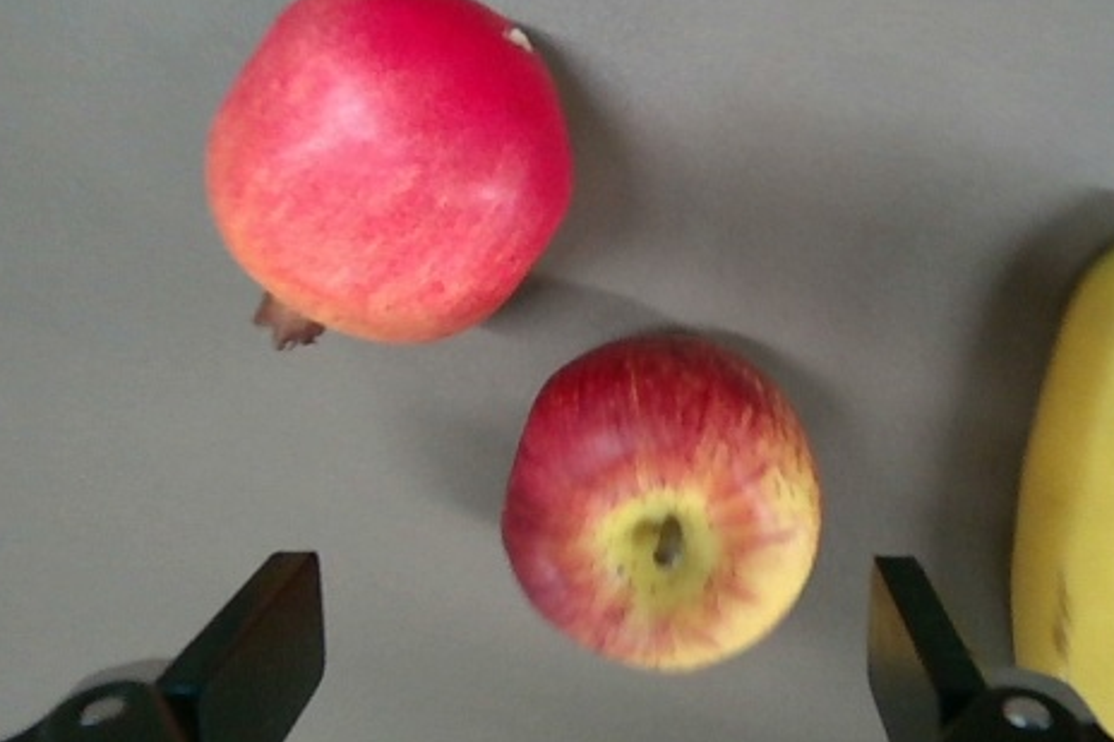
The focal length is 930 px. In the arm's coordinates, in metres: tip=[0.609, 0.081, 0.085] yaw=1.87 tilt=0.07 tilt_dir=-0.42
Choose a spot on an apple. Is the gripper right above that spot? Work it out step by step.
Apple: pixel (661, 500)
Where the gripper would land: (611, 529)
Gap right in the picture ≈ 0.010 m
Gap up in the picture ≈ 0.006 m
Picture right, in the arm's axes = (cos(yaw), sin(yaw)) = (cos(1.87), sin(1.87)) = (-0.295, 0.956)
Picture up, in the arm's axes = (-sin(yaw), cos(yaw)) = (-0.956, -0.295)
Move = gap right * picture right + gap up * picture up = 0.010 * (-0.295, 0.956) + 0.006 * (-0.956, -0.295) = (-0.009, 0.008) m
New position = tip + move = (0.609, 0.081) + (-0.009, 0.008) = (0.600, 0.089) m
Distance to move = sqrt((-0.009)^2 + 0.008^2) = 0.012 m
Lined up (within 0.02 m)? 0.012 < 0.02, so yes
